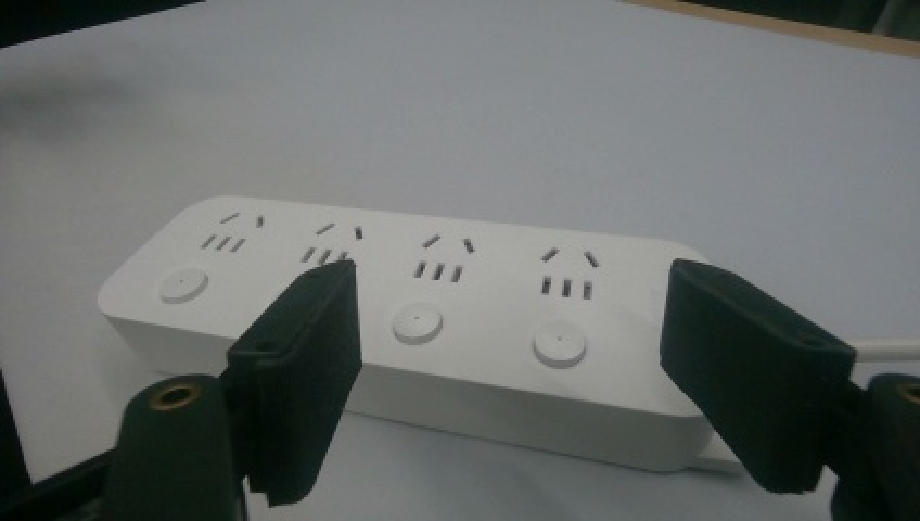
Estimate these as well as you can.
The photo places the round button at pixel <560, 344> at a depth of 5.2 inches.
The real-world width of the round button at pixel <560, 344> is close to 0.5 inches.
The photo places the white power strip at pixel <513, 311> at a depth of 5.7 inches.
